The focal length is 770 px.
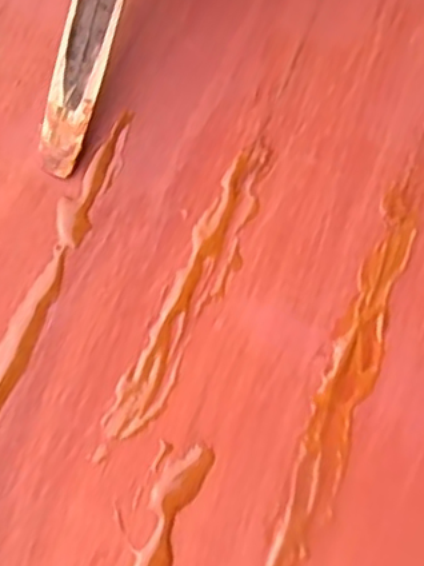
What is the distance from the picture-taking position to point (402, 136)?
1.123 ft

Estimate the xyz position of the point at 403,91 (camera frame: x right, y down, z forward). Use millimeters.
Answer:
(86, -86, 345)

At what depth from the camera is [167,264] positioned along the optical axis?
0.330 metres

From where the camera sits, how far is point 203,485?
1.057 feet

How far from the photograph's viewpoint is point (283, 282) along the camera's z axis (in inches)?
13.14

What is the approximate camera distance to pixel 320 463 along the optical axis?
12.84 inches

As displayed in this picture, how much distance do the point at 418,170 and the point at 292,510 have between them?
0.503ft

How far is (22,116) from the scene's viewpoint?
33.2 centimetres

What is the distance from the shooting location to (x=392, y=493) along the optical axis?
0.326 meters

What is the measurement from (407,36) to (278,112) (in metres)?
0.070

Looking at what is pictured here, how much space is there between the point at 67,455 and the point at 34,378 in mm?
34

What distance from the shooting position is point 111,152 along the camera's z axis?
13.17 inches

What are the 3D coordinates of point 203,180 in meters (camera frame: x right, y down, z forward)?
(-0.004, -0.045, 0.336)

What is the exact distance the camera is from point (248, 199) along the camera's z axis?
335 mm

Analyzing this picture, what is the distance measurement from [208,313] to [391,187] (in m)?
0.098

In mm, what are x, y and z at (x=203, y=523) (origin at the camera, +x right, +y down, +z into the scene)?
(-4, 96, 321)

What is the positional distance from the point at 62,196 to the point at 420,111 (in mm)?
164
